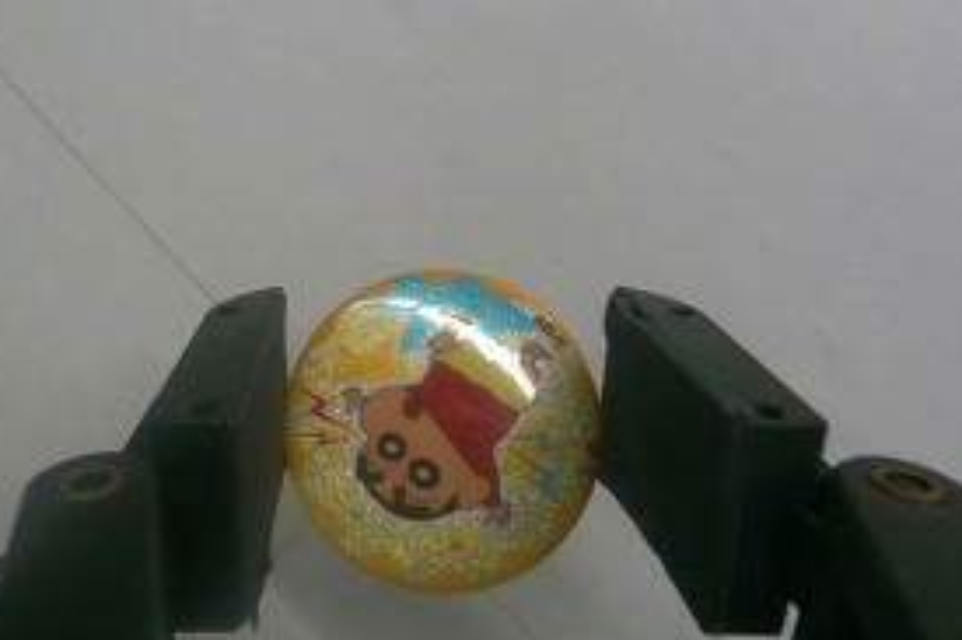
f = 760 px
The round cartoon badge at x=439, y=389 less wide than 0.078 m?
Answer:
Yep.
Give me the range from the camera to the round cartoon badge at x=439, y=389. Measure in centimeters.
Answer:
8.4
